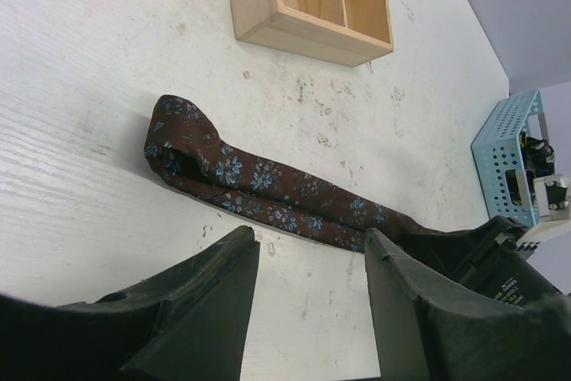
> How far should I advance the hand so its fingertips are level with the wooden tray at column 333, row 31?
That'd be 201 millimeters.
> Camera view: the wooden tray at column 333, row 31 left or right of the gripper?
The answer is right.
